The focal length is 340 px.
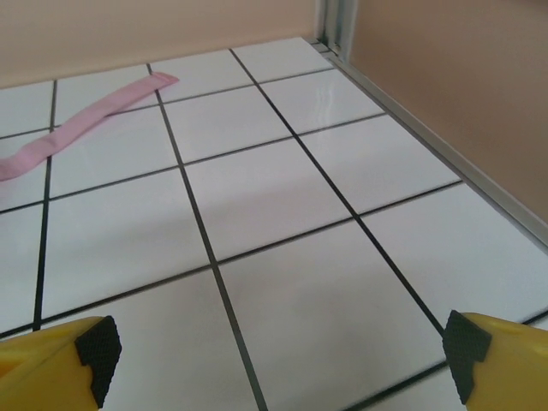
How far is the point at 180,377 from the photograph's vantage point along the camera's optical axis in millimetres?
164

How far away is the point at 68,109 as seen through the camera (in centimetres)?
32.8

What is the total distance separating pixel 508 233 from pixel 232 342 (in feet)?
0.625

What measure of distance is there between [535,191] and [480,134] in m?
0.070

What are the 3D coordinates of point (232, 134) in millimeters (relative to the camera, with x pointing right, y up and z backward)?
(-36, 66, -297)

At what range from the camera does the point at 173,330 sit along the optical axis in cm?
18.0

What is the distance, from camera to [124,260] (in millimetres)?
210

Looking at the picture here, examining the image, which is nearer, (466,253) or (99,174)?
(466,253)

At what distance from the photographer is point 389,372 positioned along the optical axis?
0.164 meters

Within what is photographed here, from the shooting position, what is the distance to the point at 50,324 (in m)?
0.183

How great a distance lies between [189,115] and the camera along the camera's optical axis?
31.9cm

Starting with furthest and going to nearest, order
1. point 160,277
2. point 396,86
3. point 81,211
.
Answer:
point 396,86 > point 81,211 > point 160,277

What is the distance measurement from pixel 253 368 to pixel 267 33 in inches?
16.76

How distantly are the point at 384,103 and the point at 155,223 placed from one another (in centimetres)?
25.1

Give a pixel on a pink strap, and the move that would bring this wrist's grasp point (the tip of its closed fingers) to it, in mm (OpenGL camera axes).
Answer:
(86, 128), offset (-171, 106, -208)

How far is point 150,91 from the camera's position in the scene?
1.127ft

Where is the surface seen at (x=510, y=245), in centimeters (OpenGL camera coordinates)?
(15.2, -2.3, -21.5)

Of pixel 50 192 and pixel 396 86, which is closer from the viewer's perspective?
pixel 50 192
